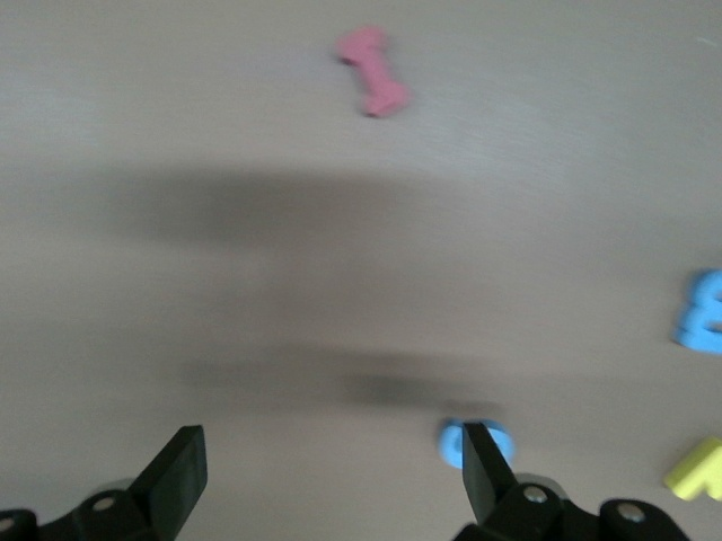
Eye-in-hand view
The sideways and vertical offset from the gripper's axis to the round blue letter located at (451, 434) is 5.4 centimeters to the right and 2.4 centimeters down.
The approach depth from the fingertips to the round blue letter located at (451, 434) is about 4.4 centimeters.
